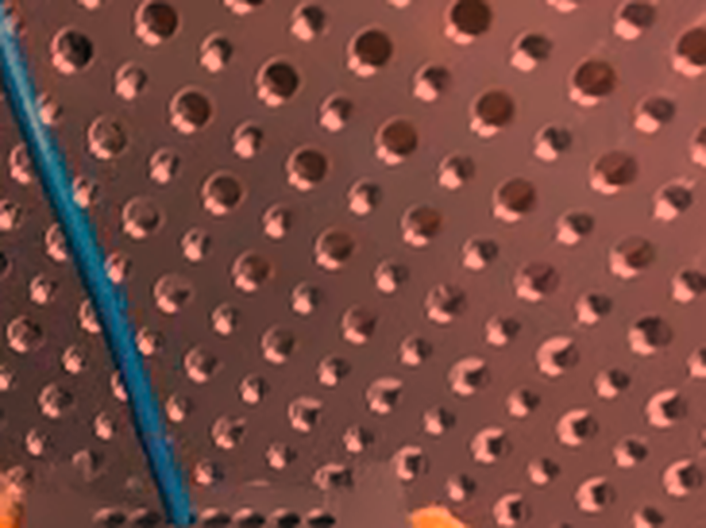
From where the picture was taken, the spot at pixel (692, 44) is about 0.250 m away.
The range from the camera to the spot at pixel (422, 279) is 0.268 m.
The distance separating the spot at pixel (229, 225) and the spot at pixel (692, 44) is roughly 0.102 m.
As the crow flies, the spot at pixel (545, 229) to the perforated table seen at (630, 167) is 0.021 m.
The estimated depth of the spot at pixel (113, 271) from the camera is 0.270 m.
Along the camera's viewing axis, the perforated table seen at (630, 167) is 0.257 m out.
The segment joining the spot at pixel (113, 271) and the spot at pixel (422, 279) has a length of 0.072 m.
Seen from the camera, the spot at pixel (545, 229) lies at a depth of 0.262 m.
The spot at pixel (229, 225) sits 0.264 m from the camera.
